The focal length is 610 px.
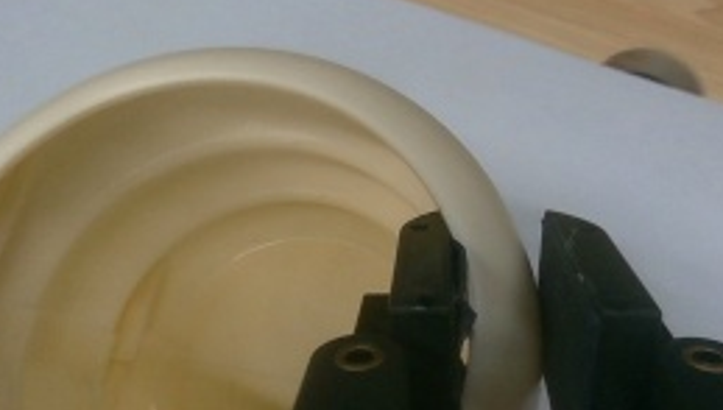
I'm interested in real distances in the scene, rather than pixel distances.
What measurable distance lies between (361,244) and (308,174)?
0.081ft

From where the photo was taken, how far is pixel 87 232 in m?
0.115

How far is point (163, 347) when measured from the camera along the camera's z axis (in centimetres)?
14.6

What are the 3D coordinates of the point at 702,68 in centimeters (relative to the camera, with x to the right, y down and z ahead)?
(16.2, -6.5, 27.3)

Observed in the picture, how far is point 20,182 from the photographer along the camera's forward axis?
0.337 ft

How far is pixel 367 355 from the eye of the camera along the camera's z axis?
6.8 centimetres

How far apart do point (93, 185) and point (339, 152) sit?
0.042 m

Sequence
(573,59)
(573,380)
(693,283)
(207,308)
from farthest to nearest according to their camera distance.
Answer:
(573,59) > (693,283) > (207,308) > (573,380)

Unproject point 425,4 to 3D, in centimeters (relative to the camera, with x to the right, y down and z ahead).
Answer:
(3.3, -10.1, 30.8)

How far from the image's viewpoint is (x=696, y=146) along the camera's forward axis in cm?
23.1

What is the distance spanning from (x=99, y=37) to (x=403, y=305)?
0.263m

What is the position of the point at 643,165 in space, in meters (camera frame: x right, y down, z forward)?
(0.112, -0.016, 0.229)

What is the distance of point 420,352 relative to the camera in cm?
7.0

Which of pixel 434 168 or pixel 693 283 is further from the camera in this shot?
pixel 693 283

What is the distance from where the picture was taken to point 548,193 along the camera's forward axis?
0.749ft

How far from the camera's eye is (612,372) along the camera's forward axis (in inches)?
2.70

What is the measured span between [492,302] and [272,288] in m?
0.074

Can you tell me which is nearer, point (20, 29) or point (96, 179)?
point (96, 179)

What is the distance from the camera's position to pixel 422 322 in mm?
69

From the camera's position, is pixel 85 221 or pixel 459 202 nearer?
pixel 459 202

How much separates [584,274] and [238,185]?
72 mm

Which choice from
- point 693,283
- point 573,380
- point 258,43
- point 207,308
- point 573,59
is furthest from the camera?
point 258,43

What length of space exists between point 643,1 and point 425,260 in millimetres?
279
